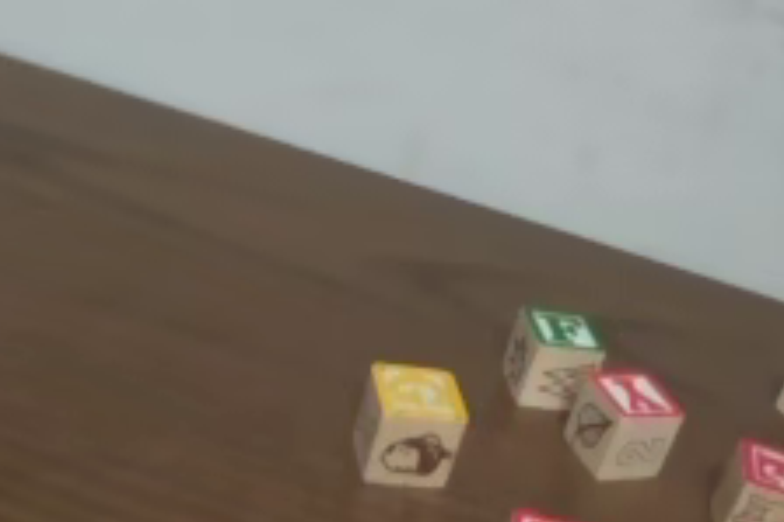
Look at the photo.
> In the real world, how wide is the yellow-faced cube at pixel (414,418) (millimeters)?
36
